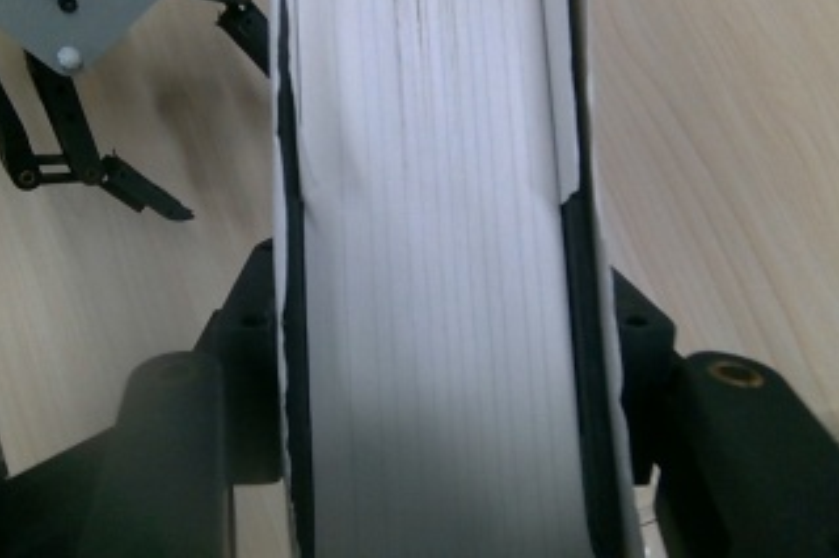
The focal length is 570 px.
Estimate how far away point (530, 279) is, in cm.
7.5
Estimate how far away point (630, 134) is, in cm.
28.5
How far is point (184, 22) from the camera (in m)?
0.302
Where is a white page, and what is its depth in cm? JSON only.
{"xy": [441, 386], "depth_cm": 7.4}
